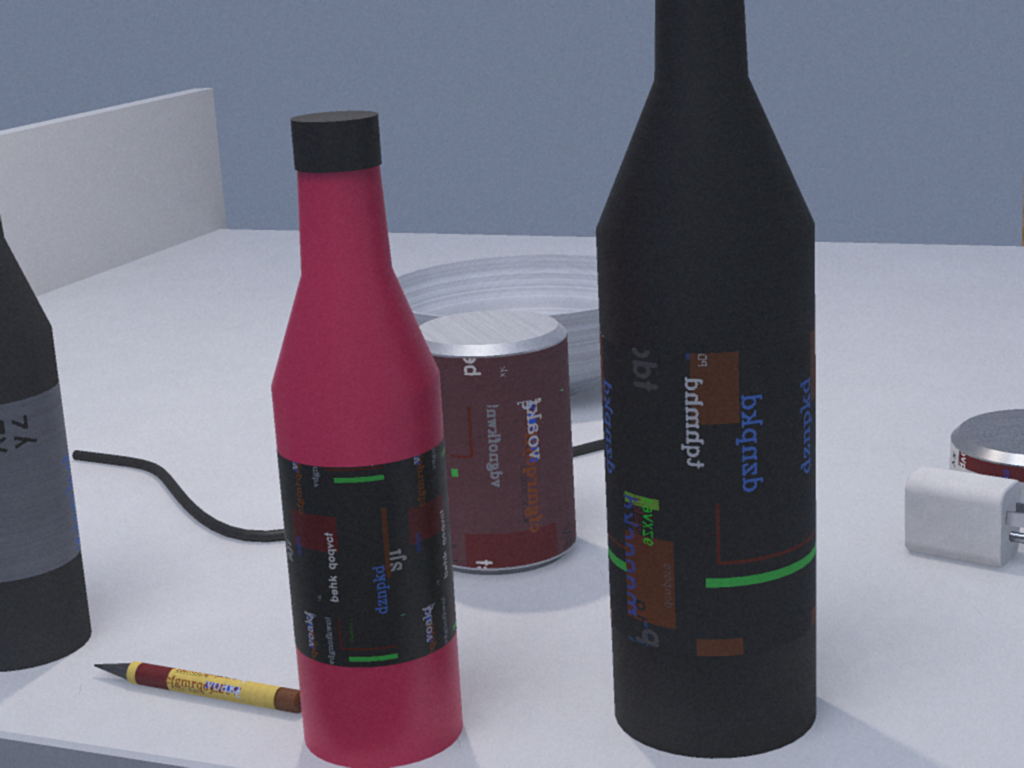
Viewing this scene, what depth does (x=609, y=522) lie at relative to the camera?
0.61 m

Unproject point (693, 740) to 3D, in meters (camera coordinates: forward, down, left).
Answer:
(0.602, 0.127, -0.065)

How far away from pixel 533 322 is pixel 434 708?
23.0 cm

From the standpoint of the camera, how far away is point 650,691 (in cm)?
60.6

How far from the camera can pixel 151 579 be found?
0.80m

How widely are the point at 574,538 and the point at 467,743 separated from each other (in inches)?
7.56

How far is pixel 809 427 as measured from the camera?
1.929 ft

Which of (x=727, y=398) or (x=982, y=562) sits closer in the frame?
(x=727, y=398)

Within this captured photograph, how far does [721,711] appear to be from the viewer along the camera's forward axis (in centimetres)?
59.7

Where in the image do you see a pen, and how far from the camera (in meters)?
(207,685), 0.666 meters

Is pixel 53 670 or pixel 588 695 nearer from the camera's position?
pixel 588 695

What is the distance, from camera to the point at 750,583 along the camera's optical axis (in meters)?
0.58

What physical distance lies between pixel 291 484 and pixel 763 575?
16.8cm

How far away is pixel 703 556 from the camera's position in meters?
0.58

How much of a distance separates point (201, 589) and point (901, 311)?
63.0cm

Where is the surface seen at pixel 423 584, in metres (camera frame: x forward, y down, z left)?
(0.597, 0.071, 0.031)

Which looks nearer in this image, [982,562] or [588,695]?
[588,695]

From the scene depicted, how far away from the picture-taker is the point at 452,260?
4.867 ft

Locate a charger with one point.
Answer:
(963, 515)
